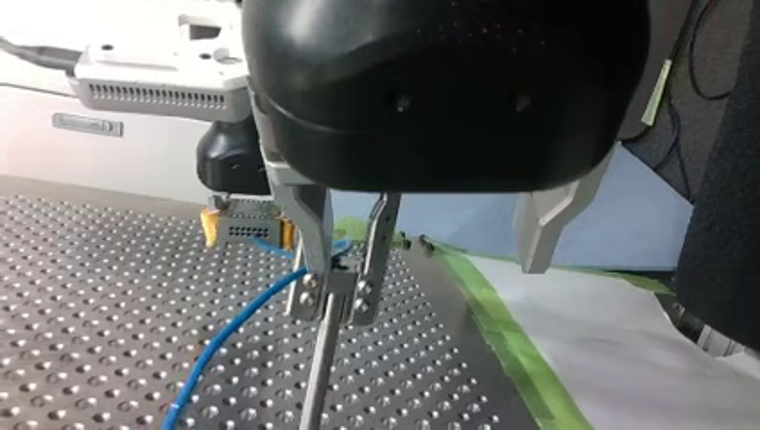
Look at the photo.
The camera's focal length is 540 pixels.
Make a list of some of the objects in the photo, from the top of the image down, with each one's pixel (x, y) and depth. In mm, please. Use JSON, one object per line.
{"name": "green tape", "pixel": [649, 115], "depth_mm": 1078}
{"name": "white paper sheet", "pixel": [610, 341], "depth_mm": 524}
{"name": "green tape", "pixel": [545, 396], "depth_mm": 380}

